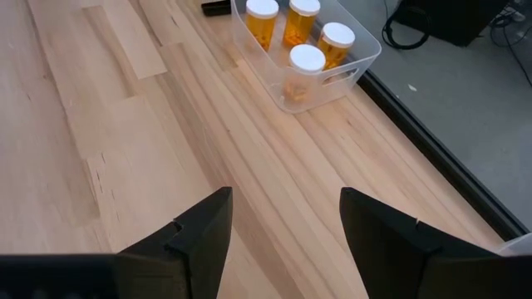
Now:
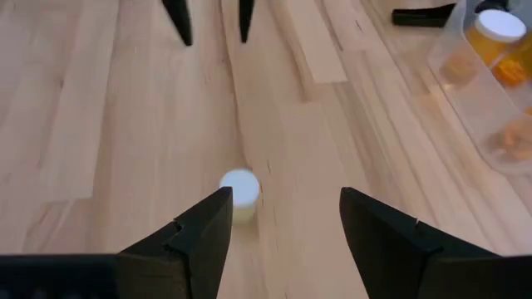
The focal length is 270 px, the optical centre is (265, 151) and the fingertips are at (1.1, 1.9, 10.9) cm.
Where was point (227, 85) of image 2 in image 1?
[52, 96]
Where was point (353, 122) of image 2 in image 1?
[175, 104]
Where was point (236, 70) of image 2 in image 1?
[60, 81]
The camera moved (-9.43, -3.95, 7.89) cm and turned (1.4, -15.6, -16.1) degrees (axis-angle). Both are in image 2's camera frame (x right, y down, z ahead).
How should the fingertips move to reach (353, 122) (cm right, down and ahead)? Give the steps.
Same point in image 1: (175, 104)
Lens distortion: small
Without the rotation = (175, 104) rotated by (-1.4, 15.6, 16.1) degrees = (266, 101)
Disparity in x = 266 − 353 = -87 px
Pixels from centre = 266 − 265 = 1 px
Depth = (focal length × move right − pixels from centre × move ahead) / disparity = (270 × (-9.43) − 1 × 7.89) / (-87) = (-2546.1 − 7.89) / (-87) = -2553.99 / (-87) = 29.4 cm
Right of the camera = (x − centre x) × depth / focal length = (353 − 265) × 29.4 / 270 = 9.6 cm
Down from the camera = (y − centre y) × depth / focal length = (122 − 151) × 29.4 / 270 = -3.2 cm
Offset = (right, down, depth) − fingertips = (9.6, -3.2, 29.4) − (1.1, 1.9, 10.9) = (8.5, -5.1, 18.5) cm
Between the fingers? no
